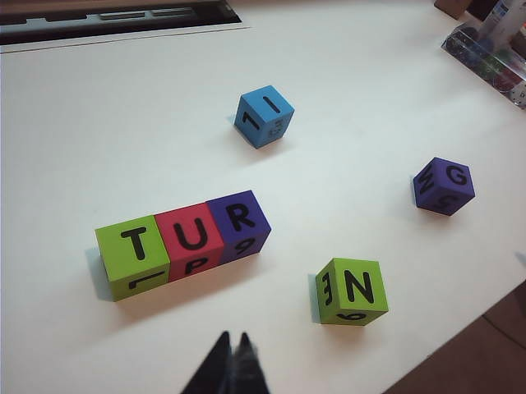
[request] Project the fingertip-to-purple block at (442, 185) vector onto the approach axis: how long is it?
1. 0.356 m
2. 0.175 m
3. 0.727 m
[reply] 1
[request] From the tips of the fingers, how far is it to the blue block at (264, 115)?
1. 1.765 m
2. 0.388 m
3. 0.828 m
4. 3.761 m
[reply] 2
[request] In which direction and by how much should the end effector translate sideways to align with the purple block at (442, 185)?
1. 0.222 m right
2. 0.222 m left
[reply] 1
